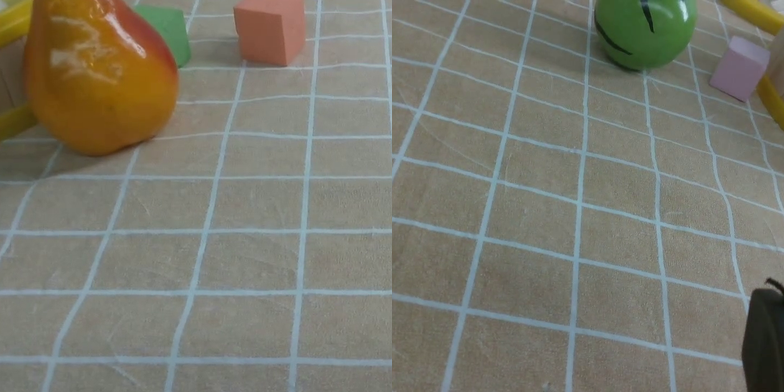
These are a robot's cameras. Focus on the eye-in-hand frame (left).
- Estimate the distance from the camera to pixel (14, 63). Tell me briefly.
- It's about 40.4 centimeters away.
- Is it pixel (23, 98) or pixel (138, 335) that's farther from the camera? Tell me briefly.
- Pixel (23, 98), by depth.
- Distance of pixel (217, 255) from the lens? Tell me briefly.
- 31.6 centimeters.
- Distance of pixel (56, 184) from the lens? Tell me briefly.
- Its depth is about 38.0 centimeters.
- Where along the depth axis is pixel (325, 342), counting from the camera? Tell me briefly.
- Looks like 26.5 centimeters.
- Quick one: depth of pixel (246, 139)? Tell me briefly.
- Roughly 38.4 centimeters.
